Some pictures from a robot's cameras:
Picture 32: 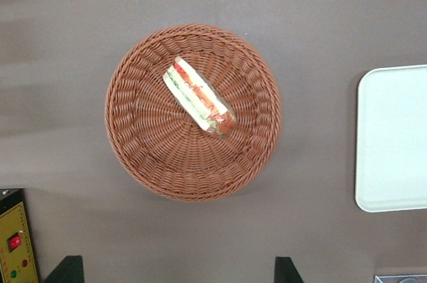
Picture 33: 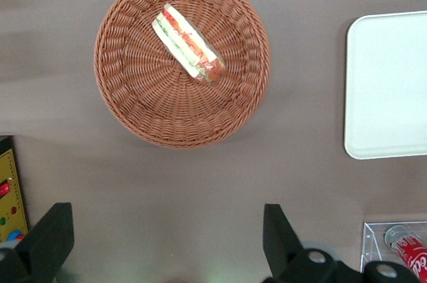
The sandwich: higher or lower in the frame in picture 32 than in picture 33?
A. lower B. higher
A
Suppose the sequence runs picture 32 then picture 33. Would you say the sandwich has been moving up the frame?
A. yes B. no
A
